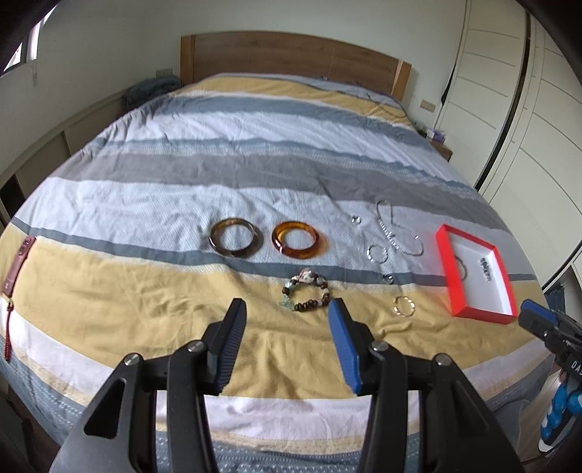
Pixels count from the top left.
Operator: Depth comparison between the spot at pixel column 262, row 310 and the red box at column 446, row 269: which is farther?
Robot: The red box at column 446, row 269 is the more distant one.
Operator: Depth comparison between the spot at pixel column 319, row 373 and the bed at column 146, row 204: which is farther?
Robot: The bed at column 146, row 204 is the more distant one.
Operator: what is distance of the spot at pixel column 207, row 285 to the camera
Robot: Estimated at 11.0 inches.
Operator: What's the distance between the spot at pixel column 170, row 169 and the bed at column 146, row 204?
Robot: Best guess: 5.3 inches.
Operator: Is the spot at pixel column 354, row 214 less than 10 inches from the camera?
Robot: no
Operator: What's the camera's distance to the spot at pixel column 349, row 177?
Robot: Depth: 20.3 inches.
